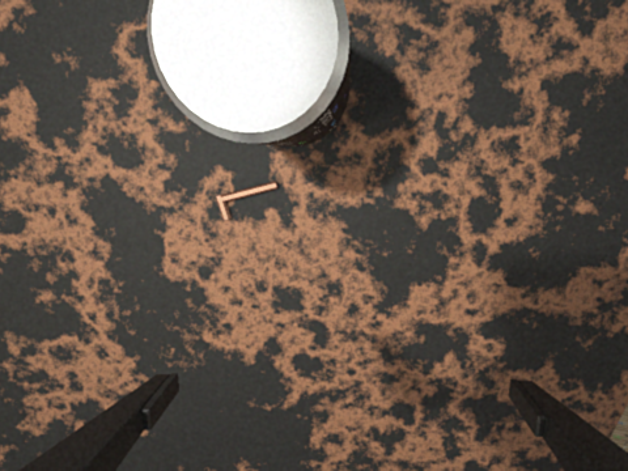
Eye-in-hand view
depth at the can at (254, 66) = 13.3 cm.
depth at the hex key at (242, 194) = 25.3 cm.
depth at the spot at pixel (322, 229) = 25.8 cm.
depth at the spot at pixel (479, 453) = 28.7 cm.
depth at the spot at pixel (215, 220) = 26.4 cm.
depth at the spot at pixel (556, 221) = 24.0 cm.
